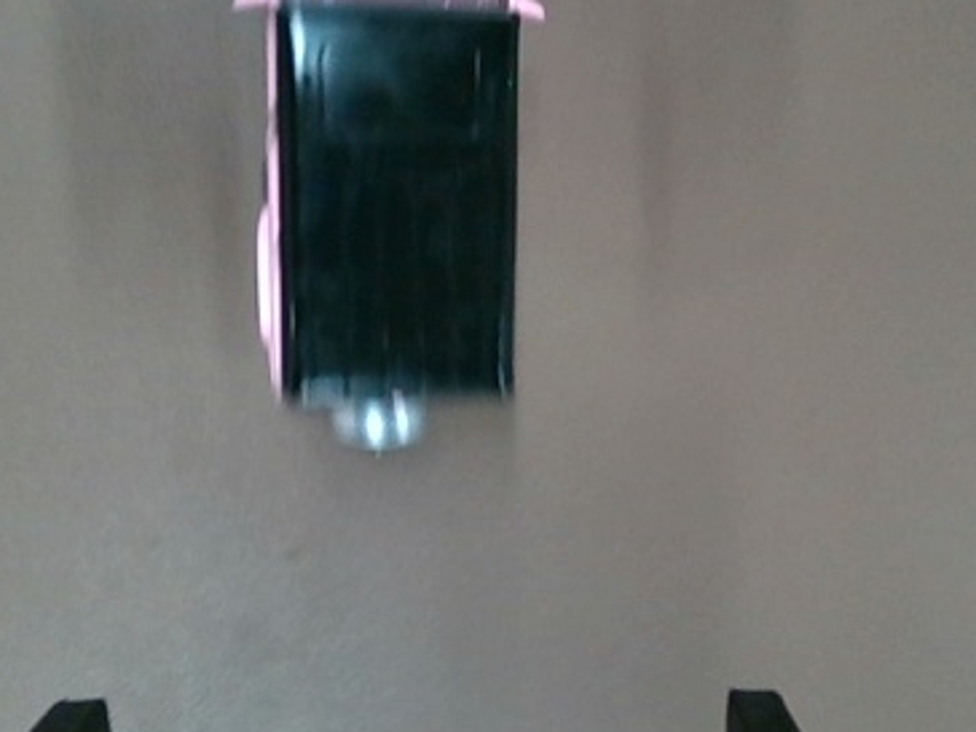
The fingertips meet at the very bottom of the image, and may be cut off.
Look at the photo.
The range from the camera to the jeep at pixel [390, 180] is 17.7 cm.
Going by the hand-eye camera, the hand must shift toward the jeep at pixel [390, 180] up.
Relative to the jaws, the side-to-side position of the jeep at pixel [390, 180] is 0.7 cm left.
